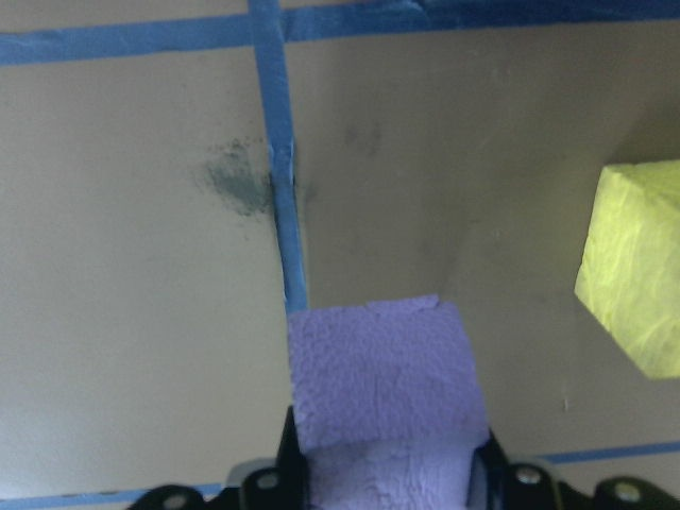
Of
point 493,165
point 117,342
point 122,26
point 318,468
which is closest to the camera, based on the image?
point 318,468

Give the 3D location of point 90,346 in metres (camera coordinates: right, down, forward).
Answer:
(-0.119, 0.044, 0.228)

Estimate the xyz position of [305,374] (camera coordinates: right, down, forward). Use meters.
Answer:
(-0.012, 0.035, 0.140)

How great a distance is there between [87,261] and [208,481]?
0.15m

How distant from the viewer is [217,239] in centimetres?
20.5

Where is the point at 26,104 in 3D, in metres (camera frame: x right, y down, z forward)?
(-0.113, -0.052, 0.173)

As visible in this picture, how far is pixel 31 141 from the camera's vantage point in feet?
0.59

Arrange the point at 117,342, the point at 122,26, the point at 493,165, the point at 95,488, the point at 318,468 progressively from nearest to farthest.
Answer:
the point at 318,468
the point at 122,26
the point at 493,165
the point at 117,342
the point at 95,488

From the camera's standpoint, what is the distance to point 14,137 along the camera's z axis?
0.18 m

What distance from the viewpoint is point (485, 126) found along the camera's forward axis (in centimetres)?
18.8

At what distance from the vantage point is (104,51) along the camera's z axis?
6.55 inches

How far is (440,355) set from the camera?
0.472 ft

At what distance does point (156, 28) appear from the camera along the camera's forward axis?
0.16 meters

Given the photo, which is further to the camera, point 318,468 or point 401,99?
point 401,99

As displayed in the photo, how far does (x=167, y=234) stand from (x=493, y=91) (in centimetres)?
14.0

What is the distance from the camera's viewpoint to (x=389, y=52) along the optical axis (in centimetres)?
17.3

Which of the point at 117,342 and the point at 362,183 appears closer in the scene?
the point at 362,183

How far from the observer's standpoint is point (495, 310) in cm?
23.3

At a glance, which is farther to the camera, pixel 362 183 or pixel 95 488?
pixel 95 488

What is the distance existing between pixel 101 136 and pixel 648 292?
0.21 metres

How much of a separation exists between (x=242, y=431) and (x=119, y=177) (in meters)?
0.15

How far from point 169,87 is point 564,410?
254mm

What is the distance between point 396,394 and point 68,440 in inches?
8.30
